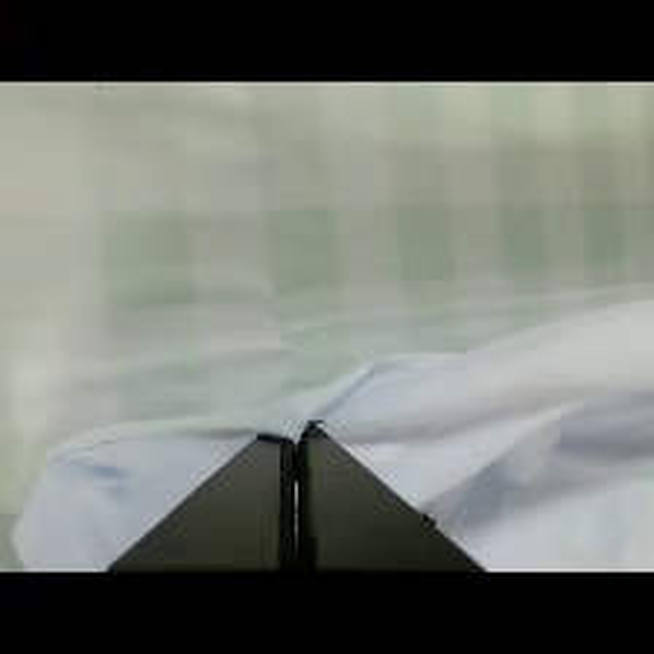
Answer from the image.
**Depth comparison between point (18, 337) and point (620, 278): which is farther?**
point (620, 278)

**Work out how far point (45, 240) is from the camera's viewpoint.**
approx. 266 millimetres

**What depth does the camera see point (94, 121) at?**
approx. 278 millimetres

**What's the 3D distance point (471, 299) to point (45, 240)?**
approx. 227 millimetres

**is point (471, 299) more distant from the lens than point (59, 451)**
yes

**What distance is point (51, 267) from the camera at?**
approx. 267 millimetres

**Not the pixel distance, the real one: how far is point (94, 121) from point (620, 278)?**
approx. 347 millimetres

